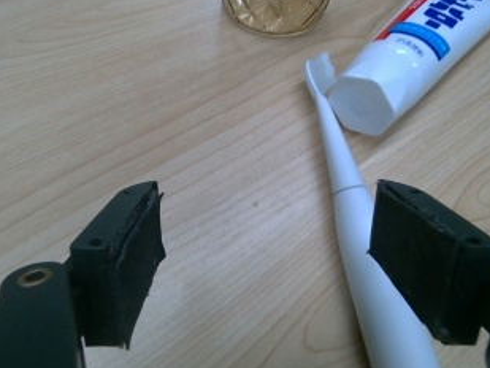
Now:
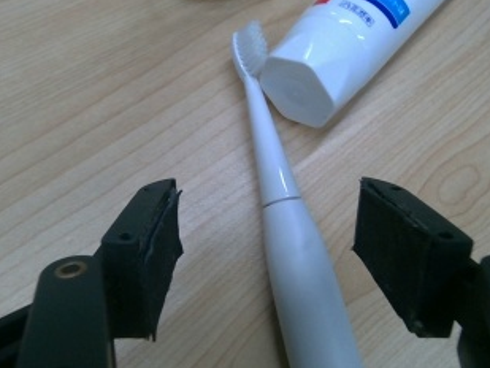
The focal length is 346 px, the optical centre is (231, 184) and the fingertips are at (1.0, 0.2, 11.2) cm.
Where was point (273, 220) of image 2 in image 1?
[342, 205]
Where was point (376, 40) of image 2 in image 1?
[425, 69]
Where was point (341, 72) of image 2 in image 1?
[400, 90]
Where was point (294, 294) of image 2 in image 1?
[362, 268]
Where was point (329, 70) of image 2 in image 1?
[391, 87]
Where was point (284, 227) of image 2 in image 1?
[352, 211]
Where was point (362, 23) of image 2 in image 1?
[414, 54]
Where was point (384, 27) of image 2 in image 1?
[431, 58]
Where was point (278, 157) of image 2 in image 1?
[346, 155]
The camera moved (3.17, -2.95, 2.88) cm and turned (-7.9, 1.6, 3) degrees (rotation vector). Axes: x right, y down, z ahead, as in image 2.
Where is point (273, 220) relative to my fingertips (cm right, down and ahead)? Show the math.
In image 1: (342, 205)
Lens distortion: small
With the camera's turn undone = (342, 205) rotated by (7.9, -1.6, -3) degrees = (331, 152)
Parallax in y = 152 - 220 = -68 px
Pixels from centre = 152 - 184 = -32 px
Depth = (focal length × move down - pixels from centre × move ahead) / parallax = (346 × (-2.95) - (-32) × 2.88) / (-68) = (-1020.7 - (-92.16)) / (-68) = -928.54 / (-68) = 13.7 cm
Right of the camera = (x - centre x) × depth / focal length = (273 - 231) × 13.7 / 346 = 1.7 cm
Down from the camera = (y - centre y) × depth / focal length = (220 - 184) × 13.7 / 346 = 1.4 cm
From the fingertips = (right, down, depth) - fingertips = (1.7, 1.4, 13.7) - (1.0, 0.2, 11.2) = (0.7, 1.2, 2.5) cm
Between the fingers? no
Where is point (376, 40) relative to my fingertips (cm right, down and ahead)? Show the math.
In image 1: (425, 69)
Lens distortion: small
With the camera's turn undone = (425, 69) rotated by (7.9, -1.6, -3) degrees = (416, 5)
Parallax in x = 416 - 376 = 40 px
Pixels from centre = 416 - 231 = 185 px
Depth = (focal length × move right - pixels from centre × move ahead) / parallax = (346 × 3.17 - 185 × 2.88) / 40 = (1096.82 - 532.8) / 40 = 564.02 / 40 = 14.1 cm
Right of the camera = (x - centre x) × depth / focal length = (376 - 231) × 14.1 / 346 = 5.9 cm
Down from the camera = (y - centre y) × depth / focal length = (40 - 184) × 14.1 / 346 = -5.9 cm
From the fingertips = (right, down, depth) - fingertips = (5.9, -5.9, 14.1) - (1.0, 0.2, 11.2) = (4.9, -6.1, 2.9) cm
Between the fingers? no
